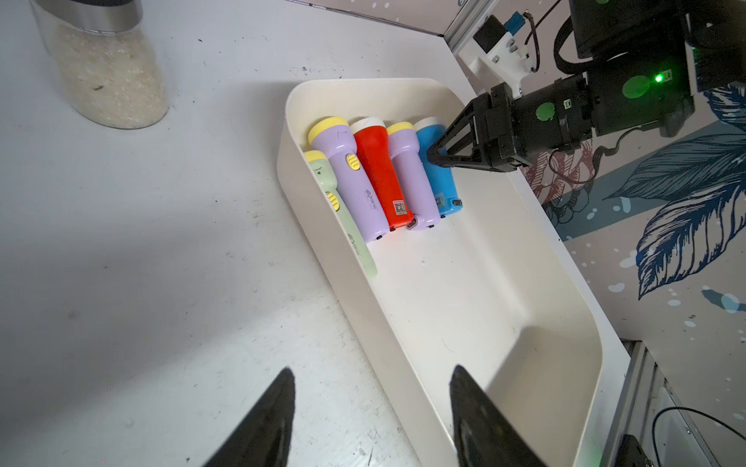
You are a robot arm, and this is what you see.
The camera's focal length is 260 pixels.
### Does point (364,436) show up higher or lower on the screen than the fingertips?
lower

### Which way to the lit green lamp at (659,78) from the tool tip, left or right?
right

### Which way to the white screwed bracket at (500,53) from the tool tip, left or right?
right

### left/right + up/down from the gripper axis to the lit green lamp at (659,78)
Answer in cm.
right 21.2 centimeters / up 9.4 centimeters

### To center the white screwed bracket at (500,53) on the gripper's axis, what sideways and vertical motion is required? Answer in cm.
right 13.4 centimeters / up 11.7 centimeters

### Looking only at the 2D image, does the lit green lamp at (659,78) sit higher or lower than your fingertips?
higher

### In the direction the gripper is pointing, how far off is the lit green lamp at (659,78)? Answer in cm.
15.5 centimeters

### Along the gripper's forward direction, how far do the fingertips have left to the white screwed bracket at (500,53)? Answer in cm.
25.7 centimeters

